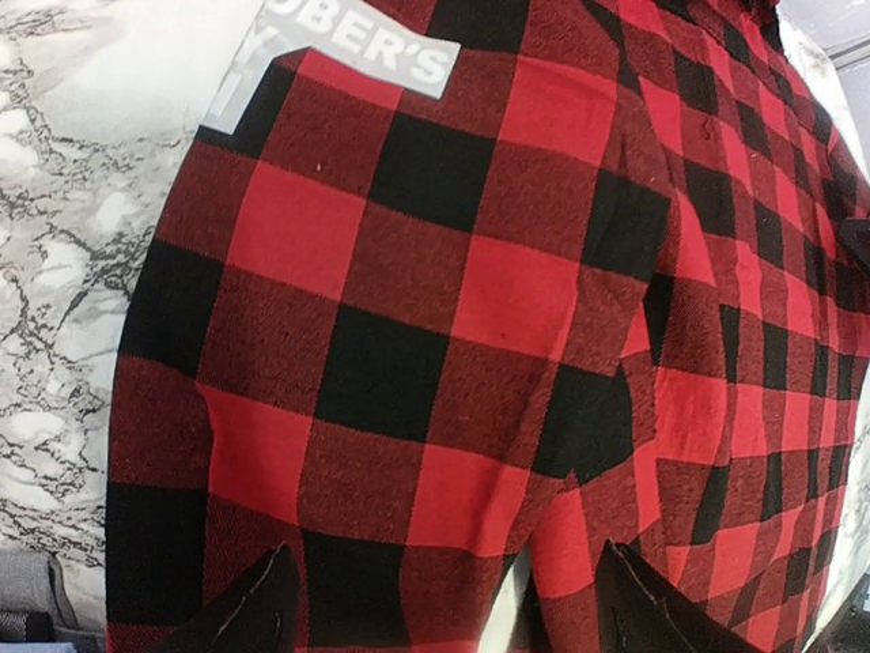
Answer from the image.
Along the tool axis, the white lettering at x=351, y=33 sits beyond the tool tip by 12 cm.
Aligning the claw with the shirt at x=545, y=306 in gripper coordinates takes 3 cm right and 3 cm up.
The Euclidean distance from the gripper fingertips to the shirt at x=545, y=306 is 9 cm.
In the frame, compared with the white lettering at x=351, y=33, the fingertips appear lower.
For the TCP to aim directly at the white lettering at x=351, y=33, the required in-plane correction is 4 cm left and 13 cm up.
